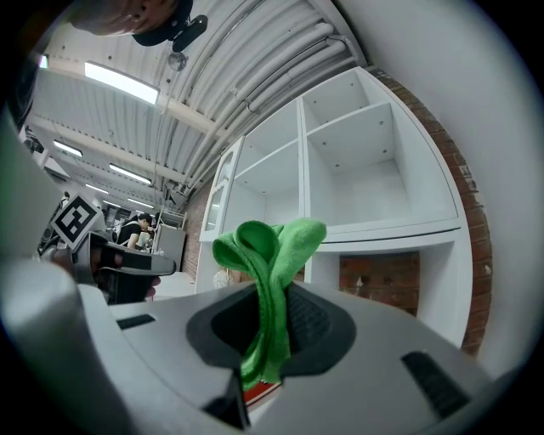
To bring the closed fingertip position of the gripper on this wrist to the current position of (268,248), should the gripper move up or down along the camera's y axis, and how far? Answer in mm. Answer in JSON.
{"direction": "up", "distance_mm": 28}

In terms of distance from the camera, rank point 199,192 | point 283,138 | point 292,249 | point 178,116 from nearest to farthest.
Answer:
point 292,249 < point 283,138 < point 178,116 < point 199,192

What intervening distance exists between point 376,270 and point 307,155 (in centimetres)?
45.7

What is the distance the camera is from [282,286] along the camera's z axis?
0.288 feet

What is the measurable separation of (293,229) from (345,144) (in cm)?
41.8

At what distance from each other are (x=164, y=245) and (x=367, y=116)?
306.6 cm

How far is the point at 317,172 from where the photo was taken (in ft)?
1.16

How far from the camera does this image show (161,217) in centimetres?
247.9

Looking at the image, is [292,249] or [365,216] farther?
[365,216]

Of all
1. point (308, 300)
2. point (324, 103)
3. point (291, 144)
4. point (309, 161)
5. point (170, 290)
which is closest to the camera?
point (308, 300)

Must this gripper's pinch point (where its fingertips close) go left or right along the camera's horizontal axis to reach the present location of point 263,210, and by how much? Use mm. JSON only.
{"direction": "left", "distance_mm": 54}

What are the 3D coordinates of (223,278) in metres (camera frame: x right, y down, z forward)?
(-0.288, 0.347, 0.669)

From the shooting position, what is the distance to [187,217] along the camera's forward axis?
2.87 metres

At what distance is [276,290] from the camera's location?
3.35 inches

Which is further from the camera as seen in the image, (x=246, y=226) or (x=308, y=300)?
(x=246, y=226)

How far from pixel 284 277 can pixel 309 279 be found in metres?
0.18

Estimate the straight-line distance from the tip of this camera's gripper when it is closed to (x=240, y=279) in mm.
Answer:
888

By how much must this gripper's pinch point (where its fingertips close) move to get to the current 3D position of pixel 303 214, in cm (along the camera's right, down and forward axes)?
(7.4, -6.1, 18.5)

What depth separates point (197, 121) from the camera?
4.387 ft

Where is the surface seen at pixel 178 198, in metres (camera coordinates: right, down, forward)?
(-2.763, -0.561, 3.170)

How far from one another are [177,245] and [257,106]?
2695mm

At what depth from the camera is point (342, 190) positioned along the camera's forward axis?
0.47 m

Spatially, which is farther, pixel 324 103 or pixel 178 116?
pixel 178 116

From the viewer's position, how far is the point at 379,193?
37.7 centimetres

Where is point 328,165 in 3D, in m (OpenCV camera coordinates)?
(0.212, -0.205, 0.457)

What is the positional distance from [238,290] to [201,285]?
796 mm

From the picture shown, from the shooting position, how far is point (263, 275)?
0.297 feet
